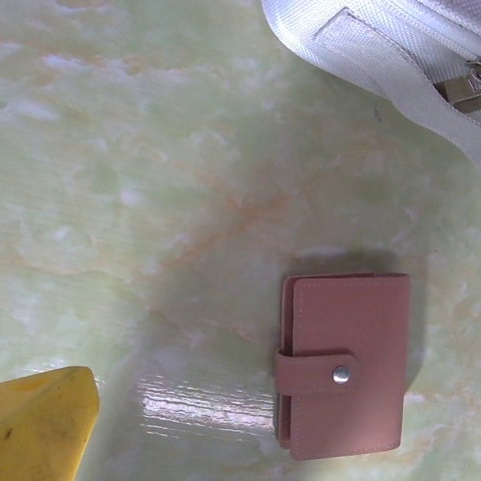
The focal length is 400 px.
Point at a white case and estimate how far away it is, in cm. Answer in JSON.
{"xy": [394, 47], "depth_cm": 16.2}
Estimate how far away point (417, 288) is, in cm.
25.7
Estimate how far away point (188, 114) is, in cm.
19.8
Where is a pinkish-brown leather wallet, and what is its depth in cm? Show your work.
Position in the image: (341, 358)
Edge pixels: (343, 276), (343, 455)
Size in the image = 455 − 276 = 179 px
Actual size ≈ 10.4 cm
Depth = focal length × actual size ÷ size in the image = 400 × 10.4 ÷ 179 = 23.2 cm
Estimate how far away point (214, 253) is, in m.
0.210
